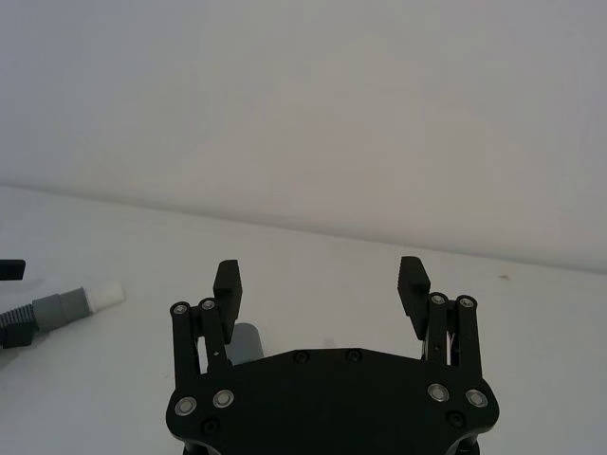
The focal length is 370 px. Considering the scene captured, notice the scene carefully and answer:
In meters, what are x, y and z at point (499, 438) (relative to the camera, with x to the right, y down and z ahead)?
(0.122, 0.133, 0.233)

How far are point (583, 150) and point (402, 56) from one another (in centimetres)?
19.1

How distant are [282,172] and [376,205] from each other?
11.1 centimetres

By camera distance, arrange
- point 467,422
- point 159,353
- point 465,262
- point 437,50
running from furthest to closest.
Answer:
point 465,262 > point 437,50 > point 159,353 > point 467,422

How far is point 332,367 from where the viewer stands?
111mm

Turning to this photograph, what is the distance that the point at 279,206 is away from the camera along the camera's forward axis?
0.444 metres

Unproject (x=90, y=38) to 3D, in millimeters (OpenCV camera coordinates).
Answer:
(-232, -204, 398)

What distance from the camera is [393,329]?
1.001ft

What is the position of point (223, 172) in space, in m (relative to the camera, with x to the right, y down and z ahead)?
(-0.097, -0.065, 0.442)

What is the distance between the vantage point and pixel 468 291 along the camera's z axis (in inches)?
13.69

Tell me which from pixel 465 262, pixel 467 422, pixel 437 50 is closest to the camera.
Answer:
pixel 467 422

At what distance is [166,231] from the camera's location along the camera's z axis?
414 mm

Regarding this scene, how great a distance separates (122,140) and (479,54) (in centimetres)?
40.2

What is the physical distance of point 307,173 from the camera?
41.7 centimetres

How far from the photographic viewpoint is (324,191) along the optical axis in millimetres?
421

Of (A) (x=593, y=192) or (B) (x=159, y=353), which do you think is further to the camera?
(A) (x=593, y=192)

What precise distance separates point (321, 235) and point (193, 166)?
177 mm

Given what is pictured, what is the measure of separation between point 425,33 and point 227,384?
0.333m

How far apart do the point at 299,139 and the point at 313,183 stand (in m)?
0.051

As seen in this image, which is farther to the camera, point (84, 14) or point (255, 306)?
point (84, 14)

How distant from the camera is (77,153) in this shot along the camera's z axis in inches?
18.93

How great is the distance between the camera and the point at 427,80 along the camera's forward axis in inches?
13.54

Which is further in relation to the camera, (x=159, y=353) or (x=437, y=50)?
(x=437, y=50)
